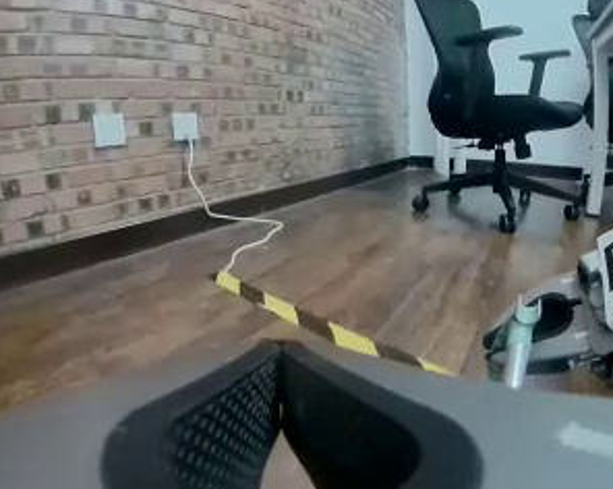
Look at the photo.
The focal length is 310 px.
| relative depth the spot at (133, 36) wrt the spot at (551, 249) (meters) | -0.134 |
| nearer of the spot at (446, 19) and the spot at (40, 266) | spot at (40, 266) |
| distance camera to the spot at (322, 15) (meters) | 1.315 |
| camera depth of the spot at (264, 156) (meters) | 1.240 |
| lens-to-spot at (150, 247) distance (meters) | 0.936 |
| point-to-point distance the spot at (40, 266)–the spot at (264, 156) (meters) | 0.892 |
